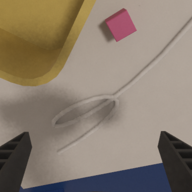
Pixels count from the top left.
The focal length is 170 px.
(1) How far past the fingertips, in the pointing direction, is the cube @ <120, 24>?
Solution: About 7.5 cm.
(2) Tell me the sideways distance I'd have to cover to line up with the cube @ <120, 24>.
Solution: For the cube @ <120, 24>: 2.5 cm to the right.
